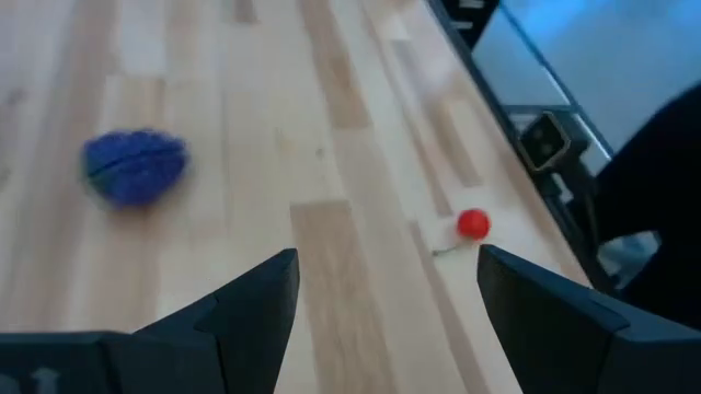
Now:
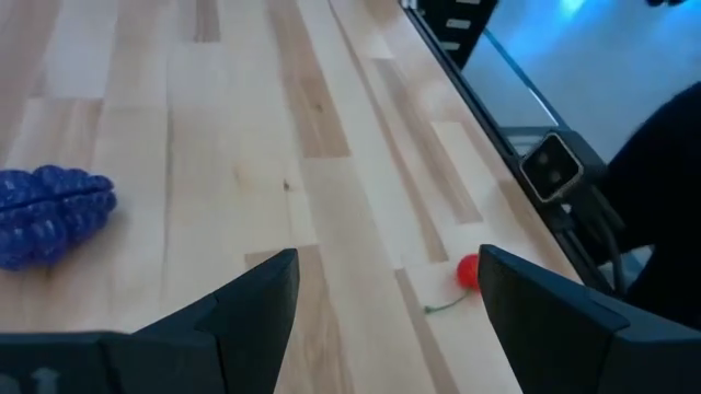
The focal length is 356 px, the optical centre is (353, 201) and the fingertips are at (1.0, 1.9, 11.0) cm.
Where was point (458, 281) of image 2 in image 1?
[460, 231]
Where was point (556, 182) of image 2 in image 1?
[548, 153]
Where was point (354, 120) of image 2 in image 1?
[375, 97]
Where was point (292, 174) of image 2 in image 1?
[324, 142]
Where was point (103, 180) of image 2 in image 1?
[173, 144]
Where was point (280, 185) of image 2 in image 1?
[314, 151]
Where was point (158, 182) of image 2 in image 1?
[217, 144]
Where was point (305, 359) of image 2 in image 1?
[338, 287]
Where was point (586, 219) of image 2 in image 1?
[570, 185]
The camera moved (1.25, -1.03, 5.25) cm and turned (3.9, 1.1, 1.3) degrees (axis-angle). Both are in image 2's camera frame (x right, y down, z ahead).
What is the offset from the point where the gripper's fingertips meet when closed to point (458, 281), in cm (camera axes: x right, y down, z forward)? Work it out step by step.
Same point in image 1: (460, 231)
Lens distortion: small
Without the rotation = (460, 231) rotated by (-3.9, -1.1, -1.3) degrees = (454, 253)
Shift in y = 253 - 281 = -28 px
Pixels from centre = 253 - 201 = 52 px
Depth = (focal length * move down - pixels from centre * move ahead) / shift = (356 * (-1.03) - 52 * 5.25) / (-28) = (-366.68 - 273) / (-28) = -639.68 / (-28) = 22.8 cm
Right of the camera = (x - centre x) * depth / focal length = (458 - 353) * 22.8 / 356 = 6.7 cm
Down from the camera = (y - centre y) * depth / focal length = (281 - 201) * 22.8 / 356 = 5.1 cm
Offset = (right, down, depth) - fingertips = (6.7, 5.1, 22.8) - (1.0, 1.9, 11.0) = (5.7, 3.2, 11.8) cm
Would the fingertips close on that exact spot? no
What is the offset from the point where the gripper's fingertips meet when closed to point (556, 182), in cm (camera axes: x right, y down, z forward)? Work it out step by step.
Same point in image 1: (548, 153)
Lens distortion: small
Without the rotation = (548, 153) rotated by (-3.9, -1.1, -1.3) degrees = (537, 174)
Shift in x = 537 - 556 = -19 px
Pixels from centre = 537 - 353 = 184 px
Depth = (focal length * move right - pixels from centre * move ahead) / shift = (356 * 1.25 - 184 * 5.25) / (-19) = (445 - 966) / (-19) = -521 / (-19) = 27.4 cm
Right of the camera: about 15.8 cm
Down from the camera: about -1.5 cm
Offset = (right, down, depth) - fingertips = (15.8, -1.5, 27.4) - (1.0, 1.9, 11.0) = (14.8, -3.4, 16.4) cm
Would the fingertips close on that exact spot? no
